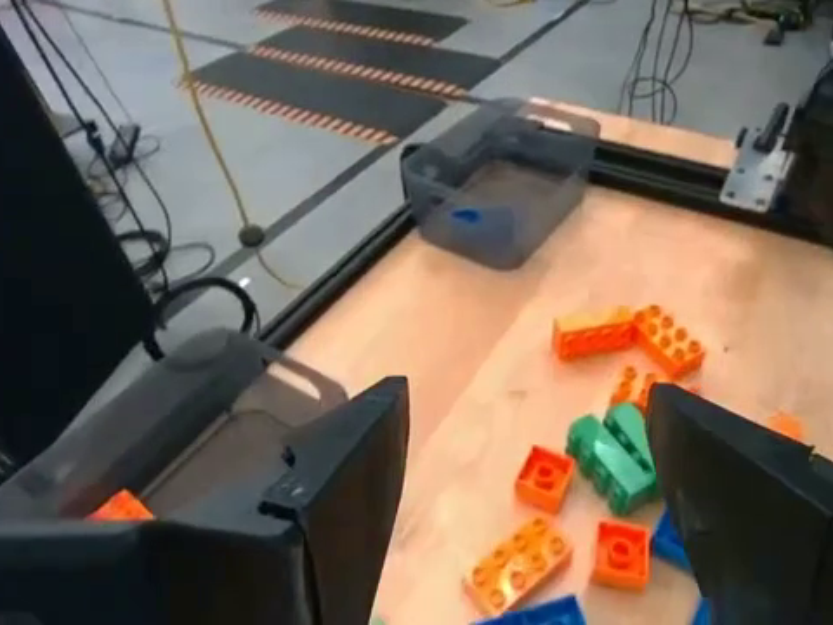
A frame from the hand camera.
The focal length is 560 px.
In the camera image, which side of the hand is the orange brick at x=531, y=556 on: right or left? right
Please state how far the orange brick at x=531, y=556 has to travel left/right, up/down and forward/back, in directions relative to the camera, to get to the green block at x=620, y=478. right: 6.0 centimetres; up: 4.1 centimetres; forward: 2.4 centimetres
